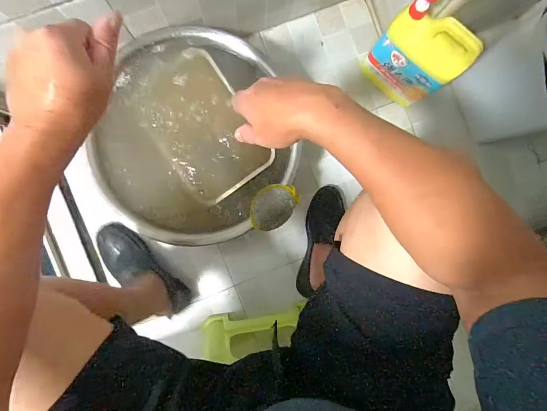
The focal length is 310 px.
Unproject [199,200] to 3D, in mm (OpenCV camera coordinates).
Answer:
(-165, -10, 698)

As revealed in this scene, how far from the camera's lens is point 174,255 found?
2.624 ft

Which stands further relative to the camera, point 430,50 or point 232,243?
point 232,243

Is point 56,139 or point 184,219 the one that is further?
point 184,219

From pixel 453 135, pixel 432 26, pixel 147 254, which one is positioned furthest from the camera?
pixel 453 135

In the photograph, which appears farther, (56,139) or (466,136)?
(466,136)

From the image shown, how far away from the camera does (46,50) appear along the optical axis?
26.6cm

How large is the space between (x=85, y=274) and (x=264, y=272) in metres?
0.449

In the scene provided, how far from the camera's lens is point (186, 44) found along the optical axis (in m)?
0.675

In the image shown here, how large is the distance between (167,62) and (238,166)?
0.271 m

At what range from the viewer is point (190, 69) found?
2.226 feet

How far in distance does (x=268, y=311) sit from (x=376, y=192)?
58.5cm

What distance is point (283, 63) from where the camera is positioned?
83.5 cm

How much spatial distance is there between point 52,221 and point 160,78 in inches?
17.09

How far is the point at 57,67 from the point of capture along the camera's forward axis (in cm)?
26.9

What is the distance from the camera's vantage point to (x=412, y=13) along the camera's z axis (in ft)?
1.969

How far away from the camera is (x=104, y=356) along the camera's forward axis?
1.320 ft

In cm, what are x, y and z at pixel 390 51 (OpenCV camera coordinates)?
(25.8, -33.9, 68.7)

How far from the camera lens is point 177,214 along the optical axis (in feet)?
2.286

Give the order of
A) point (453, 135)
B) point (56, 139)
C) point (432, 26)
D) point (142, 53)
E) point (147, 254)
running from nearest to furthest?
point (56, 139)
point (432, 26)
point (142, 53)
point (147, 254)
point (453, 135)

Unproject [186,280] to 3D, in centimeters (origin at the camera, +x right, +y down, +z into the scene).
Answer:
(-22.4, 19.3, 80.7)

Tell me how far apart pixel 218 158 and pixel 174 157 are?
0.096 meters

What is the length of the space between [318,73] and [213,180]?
0.427 metres
